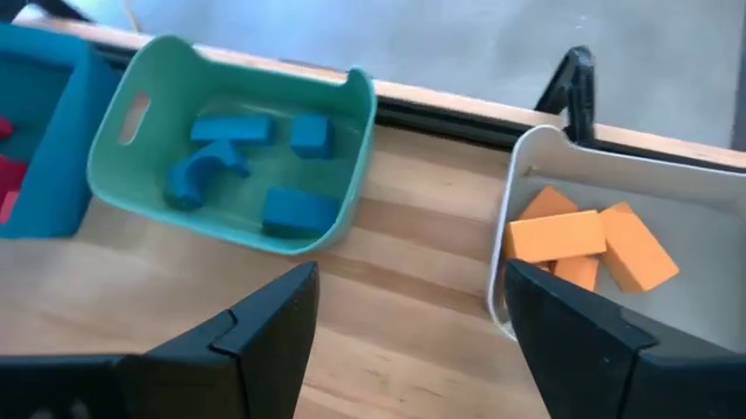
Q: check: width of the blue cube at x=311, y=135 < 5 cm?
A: Yes
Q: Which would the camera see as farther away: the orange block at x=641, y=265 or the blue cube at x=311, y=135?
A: The blue cube
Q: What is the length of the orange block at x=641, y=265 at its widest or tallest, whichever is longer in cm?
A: 6.2 cm
